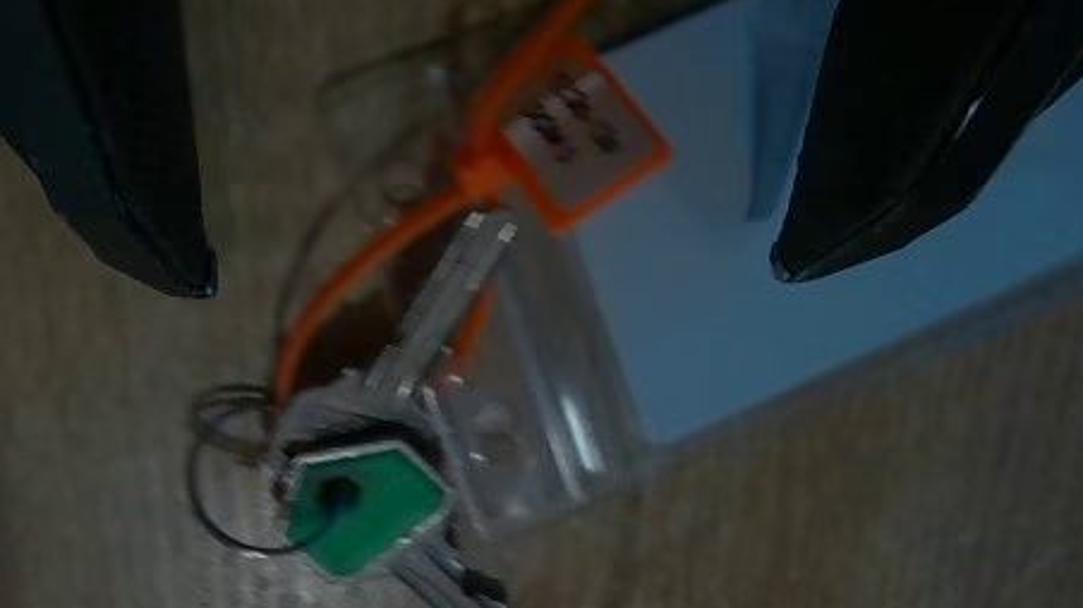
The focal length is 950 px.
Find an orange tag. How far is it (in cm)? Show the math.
Pixel: (578, 135)
Edge pixels: (535, 82), (617, 197)
Size in pixels = sqrt((617 - 535)**2 + (197 - 82)**2) = 141 px
Actual size ~ 1.7 cm
Distance = focal length * actual size / size in pixels = 950 * 1.7 / 141 = 11.5 cm
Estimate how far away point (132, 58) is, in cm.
7.9
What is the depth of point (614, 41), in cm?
11.5
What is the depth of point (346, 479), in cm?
12.6
